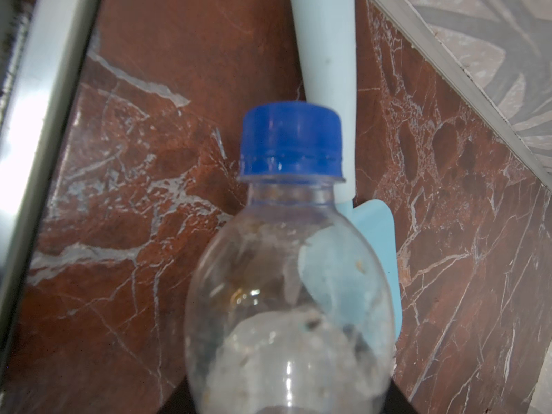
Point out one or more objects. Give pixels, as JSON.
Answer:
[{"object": "blue cap", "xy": [292, 141]}]

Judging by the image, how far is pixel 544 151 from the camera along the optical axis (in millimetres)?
340

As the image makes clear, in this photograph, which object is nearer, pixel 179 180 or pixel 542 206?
pixel 179 180

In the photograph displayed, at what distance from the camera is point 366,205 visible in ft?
0.46

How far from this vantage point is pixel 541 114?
0.890ft

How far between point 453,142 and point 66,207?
9.54 inches

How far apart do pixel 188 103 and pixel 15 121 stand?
54mm

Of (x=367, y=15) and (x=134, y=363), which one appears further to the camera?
(x=367, y=15)

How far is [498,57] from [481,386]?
0.37 metres

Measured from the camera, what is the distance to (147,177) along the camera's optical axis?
0.10 metres

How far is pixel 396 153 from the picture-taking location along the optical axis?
6.11 inches

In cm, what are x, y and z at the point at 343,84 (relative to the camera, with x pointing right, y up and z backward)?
(2.9, 4.8, -9.7)

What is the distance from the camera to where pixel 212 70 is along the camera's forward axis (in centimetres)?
10.0

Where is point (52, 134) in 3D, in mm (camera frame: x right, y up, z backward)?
(-77, 23, -84)

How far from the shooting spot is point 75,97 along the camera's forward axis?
0.08 meters

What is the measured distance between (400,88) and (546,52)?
0.18m

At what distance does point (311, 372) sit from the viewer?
61 millimetres

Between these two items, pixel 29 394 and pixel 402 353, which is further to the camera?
pixel 402 353
